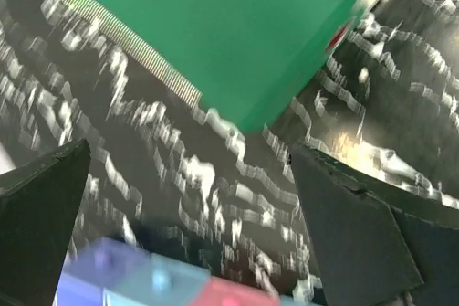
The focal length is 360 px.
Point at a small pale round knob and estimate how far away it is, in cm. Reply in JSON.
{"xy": [161, 278], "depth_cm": 33.8}
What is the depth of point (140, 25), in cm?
25.2
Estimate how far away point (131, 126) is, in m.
0.390
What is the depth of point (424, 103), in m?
0.255
